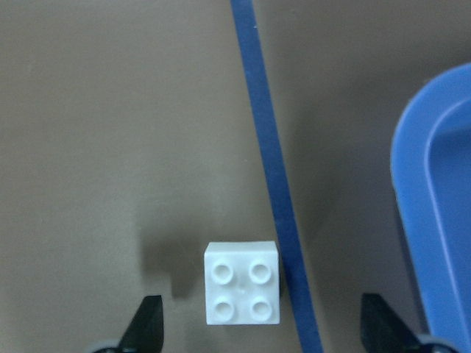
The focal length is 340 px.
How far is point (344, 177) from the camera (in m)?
0.164
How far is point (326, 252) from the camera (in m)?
0.167
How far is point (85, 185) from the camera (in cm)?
16.8
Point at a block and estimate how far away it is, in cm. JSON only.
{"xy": [241, 270], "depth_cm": 15.0}
